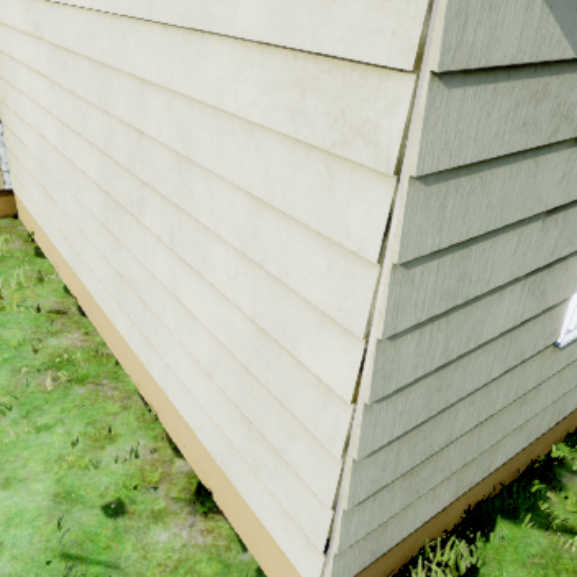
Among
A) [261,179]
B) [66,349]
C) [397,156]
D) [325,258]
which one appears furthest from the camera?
[66,349]

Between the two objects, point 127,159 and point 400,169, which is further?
point 127,159

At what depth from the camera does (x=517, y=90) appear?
57.2 inches

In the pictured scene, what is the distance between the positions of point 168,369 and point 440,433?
146 cm

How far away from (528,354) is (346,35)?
1.69 m

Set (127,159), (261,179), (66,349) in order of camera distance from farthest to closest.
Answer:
(66,349)
(127,159)
(261,179)

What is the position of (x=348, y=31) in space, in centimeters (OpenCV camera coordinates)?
(14, -65, 128)

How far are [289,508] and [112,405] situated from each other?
1.65 meters

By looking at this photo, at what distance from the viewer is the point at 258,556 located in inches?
105

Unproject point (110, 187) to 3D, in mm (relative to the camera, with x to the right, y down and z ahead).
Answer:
(-1041, -591, 2897)

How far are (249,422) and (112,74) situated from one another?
5.96 feet

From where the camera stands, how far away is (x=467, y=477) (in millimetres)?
2701

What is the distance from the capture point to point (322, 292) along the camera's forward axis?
5.46 feet

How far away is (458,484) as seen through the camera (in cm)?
265

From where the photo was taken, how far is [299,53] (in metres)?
1.45

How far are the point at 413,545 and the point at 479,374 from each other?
3.42 feet

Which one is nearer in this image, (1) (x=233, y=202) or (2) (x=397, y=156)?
(2) (x=397, y=156)

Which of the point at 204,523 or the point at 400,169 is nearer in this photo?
the point at 400,169

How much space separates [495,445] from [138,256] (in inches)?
79.9

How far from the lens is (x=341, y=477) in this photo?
6.25ft

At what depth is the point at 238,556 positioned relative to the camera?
2.70 m

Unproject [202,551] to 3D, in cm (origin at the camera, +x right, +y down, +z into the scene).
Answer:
(-44, 128, 269)

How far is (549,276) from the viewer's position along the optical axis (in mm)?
2204
